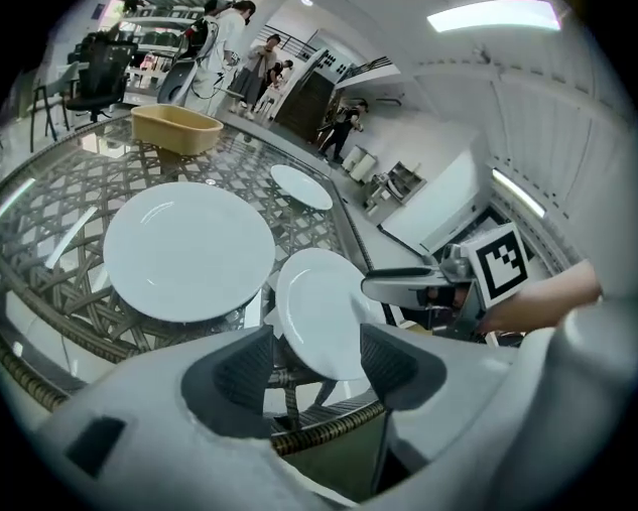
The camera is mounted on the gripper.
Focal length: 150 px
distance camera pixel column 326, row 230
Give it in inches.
11.6 inches
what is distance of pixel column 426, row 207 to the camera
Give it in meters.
2.678 meters
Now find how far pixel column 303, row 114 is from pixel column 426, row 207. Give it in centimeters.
429.9 centimeters
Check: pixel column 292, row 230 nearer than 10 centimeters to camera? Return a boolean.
false
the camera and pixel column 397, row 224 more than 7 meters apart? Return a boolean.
false
